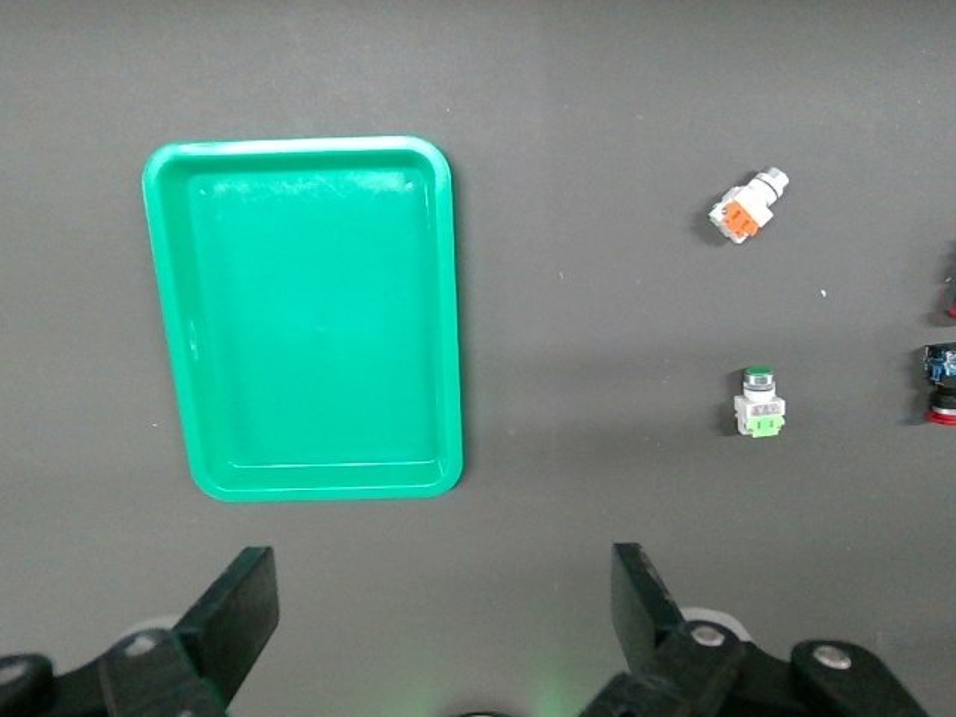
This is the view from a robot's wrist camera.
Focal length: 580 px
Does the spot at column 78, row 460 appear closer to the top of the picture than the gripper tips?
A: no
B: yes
B
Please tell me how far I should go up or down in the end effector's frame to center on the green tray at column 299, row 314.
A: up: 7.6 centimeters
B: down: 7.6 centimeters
A
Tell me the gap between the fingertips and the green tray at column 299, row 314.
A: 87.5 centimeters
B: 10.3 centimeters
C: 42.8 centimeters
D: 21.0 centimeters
C
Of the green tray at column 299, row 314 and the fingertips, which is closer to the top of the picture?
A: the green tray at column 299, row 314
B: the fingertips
A
